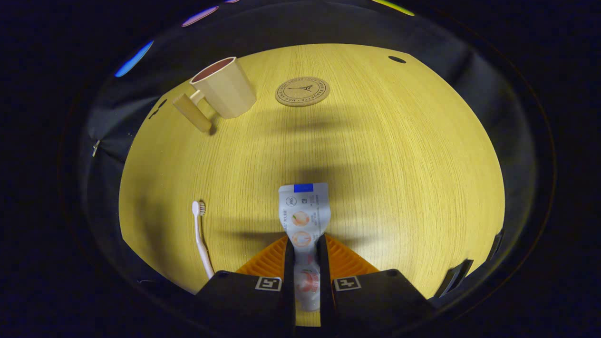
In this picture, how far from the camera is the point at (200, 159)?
approximately 8 inches
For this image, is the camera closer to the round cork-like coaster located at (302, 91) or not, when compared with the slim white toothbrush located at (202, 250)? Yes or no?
no
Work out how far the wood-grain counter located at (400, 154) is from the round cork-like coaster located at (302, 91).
approximately 7 inches
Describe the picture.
A gripper holds a white printed packet or tube over a wood-grain table with a mug, a round coaster and a toothbrush on it.
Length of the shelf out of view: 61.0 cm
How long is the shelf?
The shelf is 61.0 cm long.
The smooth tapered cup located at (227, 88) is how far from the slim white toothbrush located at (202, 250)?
approximately 10 inches
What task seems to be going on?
Gripping a printed packet or tube
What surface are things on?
A light wood-grain tabletop
